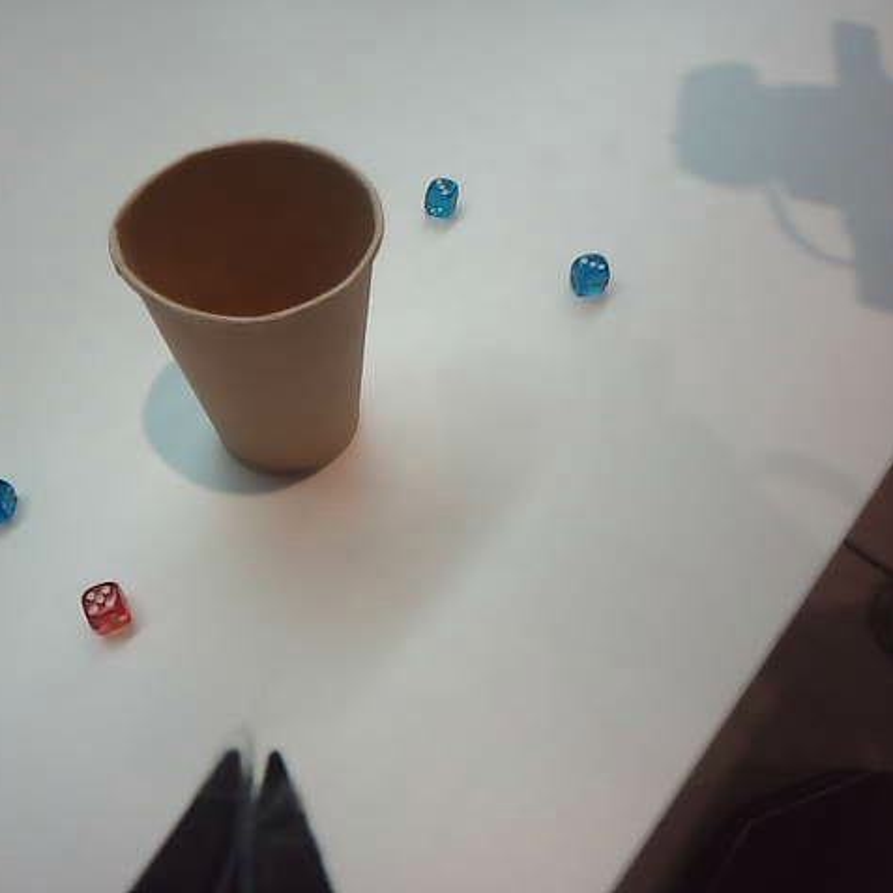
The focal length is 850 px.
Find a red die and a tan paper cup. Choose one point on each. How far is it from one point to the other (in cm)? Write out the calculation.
Red die: at (105, 607), depth ~ 26.4 cm
Tan paper cup: at (248, 246), depth ~ 27.9 cm
Offset in the image plane ~ 12.3 cm
Depth offset = 27.9 - 26.4 = 1.5 cm
Distance = sqrt(offset in the image plane**2 + depth offset**2) = sqrt(12.3**2 + 1.5**2) = 12.4 cm
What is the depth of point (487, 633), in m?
0.262
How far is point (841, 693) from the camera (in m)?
0.839
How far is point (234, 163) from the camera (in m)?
0.258
